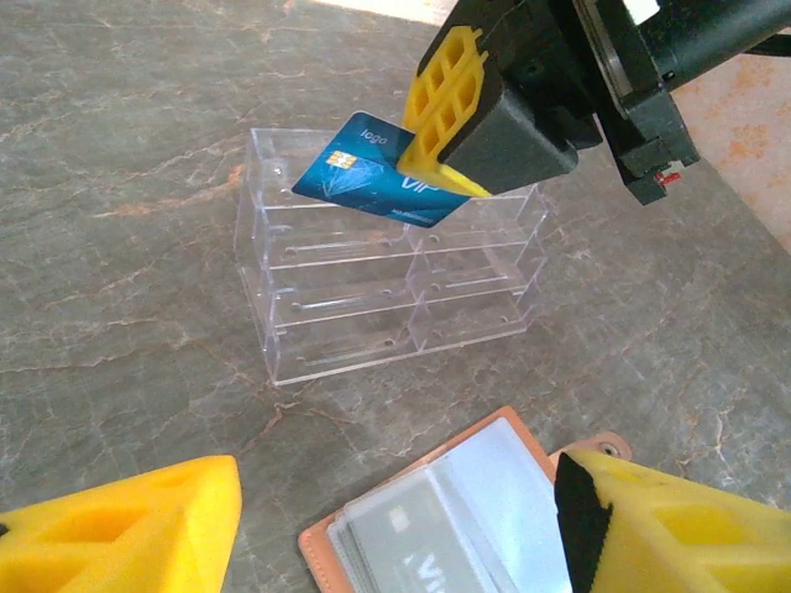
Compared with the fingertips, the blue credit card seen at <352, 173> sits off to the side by 0.8 inches to the left.
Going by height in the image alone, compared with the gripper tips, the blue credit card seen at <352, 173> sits higher.
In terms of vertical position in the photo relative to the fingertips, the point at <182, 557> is further down.
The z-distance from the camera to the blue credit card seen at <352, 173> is 8.2 inches.
